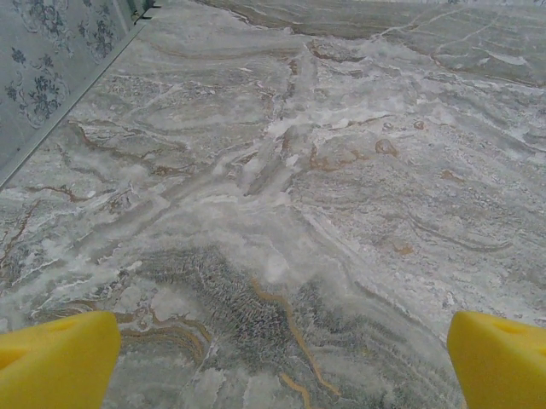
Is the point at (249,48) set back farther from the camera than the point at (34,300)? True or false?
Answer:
True.
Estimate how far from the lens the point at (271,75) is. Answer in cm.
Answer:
27.3
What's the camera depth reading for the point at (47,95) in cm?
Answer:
32.3
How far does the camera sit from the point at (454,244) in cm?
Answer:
17.2
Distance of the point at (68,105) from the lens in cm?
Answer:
28.6
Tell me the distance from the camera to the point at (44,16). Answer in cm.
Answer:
31.2
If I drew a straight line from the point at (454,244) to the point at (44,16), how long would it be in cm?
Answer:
39.5
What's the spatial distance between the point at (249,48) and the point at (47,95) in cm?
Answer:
20.4
